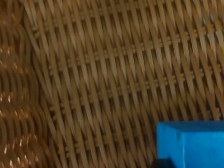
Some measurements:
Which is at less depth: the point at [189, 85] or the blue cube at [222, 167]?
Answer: The blue cube at [222, 167] is nearer the lens.
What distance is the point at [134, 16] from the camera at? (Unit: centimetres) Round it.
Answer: 19 centimetres.
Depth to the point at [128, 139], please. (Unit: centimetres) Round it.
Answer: It's roughly 17 centimetres from the lens.
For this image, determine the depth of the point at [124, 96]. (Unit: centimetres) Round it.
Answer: I'd estimate 18 centimetres.
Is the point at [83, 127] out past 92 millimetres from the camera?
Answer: Yep.
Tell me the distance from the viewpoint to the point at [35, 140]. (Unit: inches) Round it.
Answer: The depth is 7 inches.
